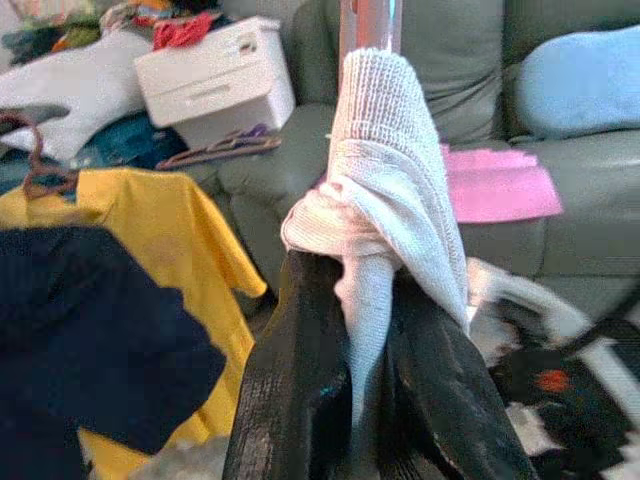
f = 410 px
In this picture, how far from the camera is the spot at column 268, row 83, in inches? 40.4 inches
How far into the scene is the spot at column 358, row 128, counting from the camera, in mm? 74 millimetres
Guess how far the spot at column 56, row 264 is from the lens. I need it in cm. 49.1 centimetres
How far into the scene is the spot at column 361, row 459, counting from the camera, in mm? 64 millimetres
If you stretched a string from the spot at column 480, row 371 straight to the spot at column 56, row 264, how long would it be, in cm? 55.4 centimetres
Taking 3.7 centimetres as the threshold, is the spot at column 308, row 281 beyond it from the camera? yes
